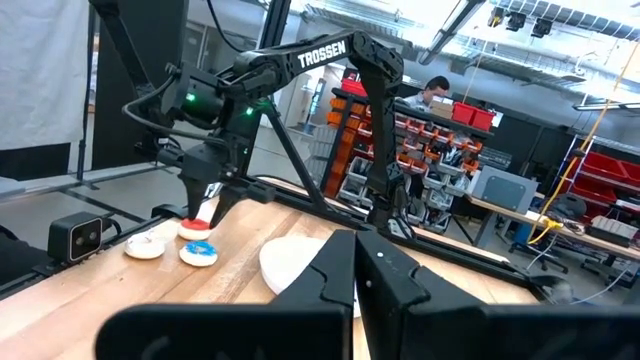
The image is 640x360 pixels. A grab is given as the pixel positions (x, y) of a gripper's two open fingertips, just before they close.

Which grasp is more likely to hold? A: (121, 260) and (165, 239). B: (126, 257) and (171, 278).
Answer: A

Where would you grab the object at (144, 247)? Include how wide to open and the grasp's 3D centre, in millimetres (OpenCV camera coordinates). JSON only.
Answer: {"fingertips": [[115, 247], [172, 251]], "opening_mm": 68, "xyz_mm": [-233, 90, 427]}

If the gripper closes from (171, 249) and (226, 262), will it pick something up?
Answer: Yes

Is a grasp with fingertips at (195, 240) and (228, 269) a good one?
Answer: No

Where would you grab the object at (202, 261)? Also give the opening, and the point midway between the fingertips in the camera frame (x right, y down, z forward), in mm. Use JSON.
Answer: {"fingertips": [[171, 253], [223, 260]], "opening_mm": 69, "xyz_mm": [-170, 105, 448]}

